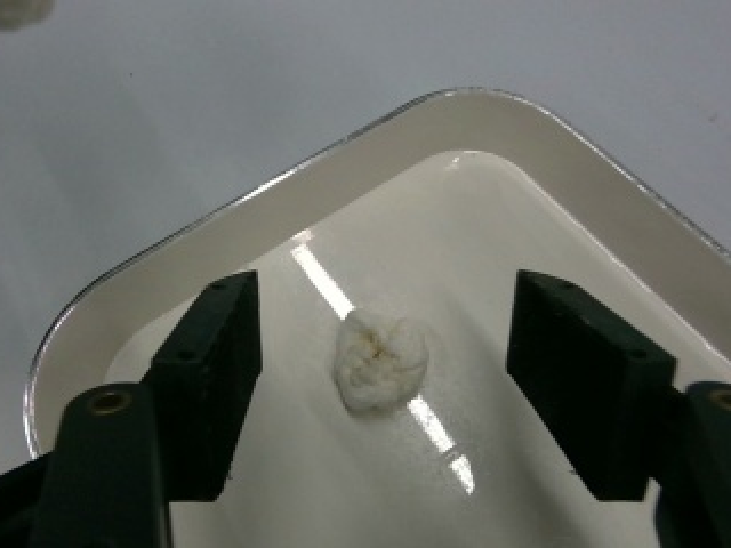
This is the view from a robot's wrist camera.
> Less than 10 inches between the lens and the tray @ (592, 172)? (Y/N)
Y.
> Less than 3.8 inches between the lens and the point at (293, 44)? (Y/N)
N.
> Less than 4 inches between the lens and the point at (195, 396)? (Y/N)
Y.
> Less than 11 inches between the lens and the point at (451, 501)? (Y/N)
Y.
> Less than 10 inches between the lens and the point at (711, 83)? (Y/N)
Y.
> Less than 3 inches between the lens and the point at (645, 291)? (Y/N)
N.
